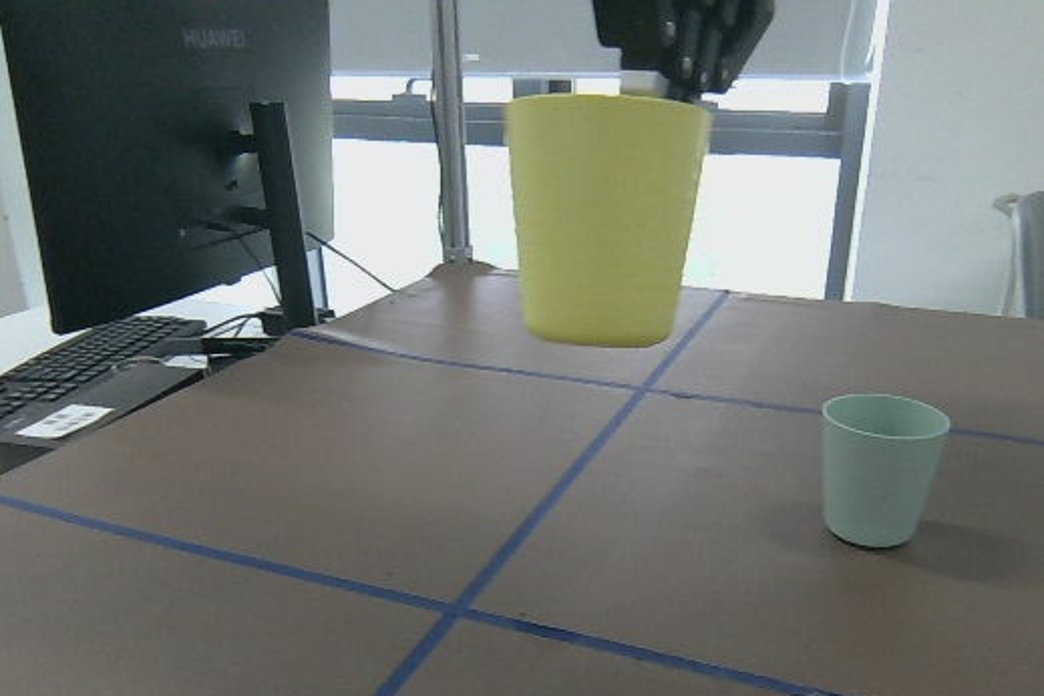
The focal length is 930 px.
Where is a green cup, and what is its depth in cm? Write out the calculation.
Position in the image: (882, 441)
Edge pixels: (886, 395), (886, 546)
Size in the image = 546 − 395 = 151 px
True size ≈ 10.2 cm
Depth = focal length × true size / size in the image = 930 × 10.2 / 151 = 62.8 cm
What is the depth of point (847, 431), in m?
0.587
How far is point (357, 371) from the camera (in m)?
0.921
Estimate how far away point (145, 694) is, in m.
0.481
